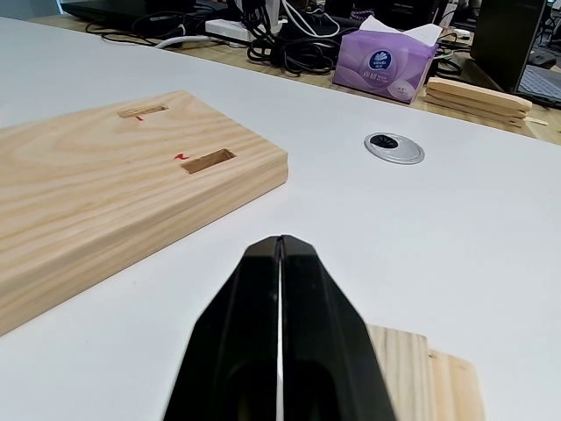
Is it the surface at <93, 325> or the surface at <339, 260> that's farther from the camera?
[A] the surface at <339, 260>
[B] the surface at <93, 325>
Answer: [A]
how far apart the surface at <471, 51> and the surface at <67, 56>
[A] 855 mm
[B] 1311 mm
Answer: [A]
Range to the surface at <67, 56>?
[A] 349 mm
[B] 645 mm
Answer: [A]
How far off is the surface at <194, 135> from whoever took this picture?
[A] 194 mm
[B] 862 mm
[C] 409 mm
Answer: [A]
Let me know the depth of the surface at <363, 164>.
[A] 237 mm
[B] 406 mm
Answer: [A]
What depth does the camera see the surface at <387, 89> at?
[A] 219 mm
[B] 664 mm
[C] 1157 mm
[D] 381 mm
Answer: [D]
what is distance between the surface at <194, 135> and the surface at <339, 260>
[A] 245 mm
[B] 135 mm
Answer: [B]
